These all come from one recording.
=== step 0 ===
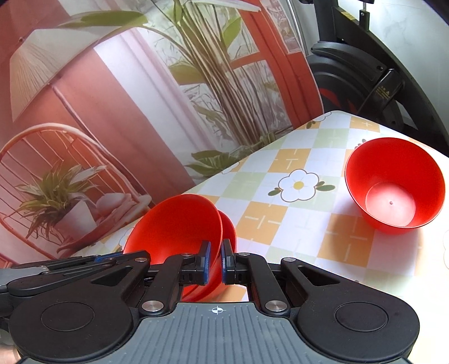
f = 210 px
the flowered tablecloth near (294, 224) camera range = 0.232m.
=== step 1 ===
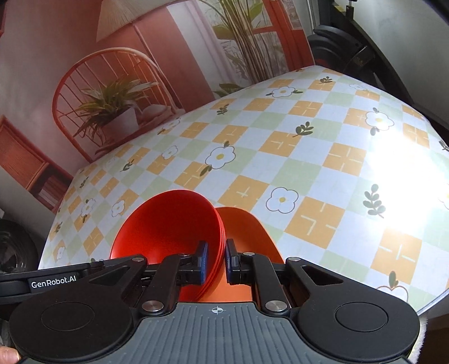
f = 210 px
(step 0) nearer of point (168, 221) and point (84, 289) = Point (84, 289).
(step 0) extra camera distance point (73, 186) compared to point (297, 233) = 0.202m.
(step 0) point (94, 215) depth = 0.490m.
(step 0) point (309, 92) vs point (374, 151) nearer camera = Point (374, 151).
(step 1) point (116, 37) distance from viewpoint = 0.435m.
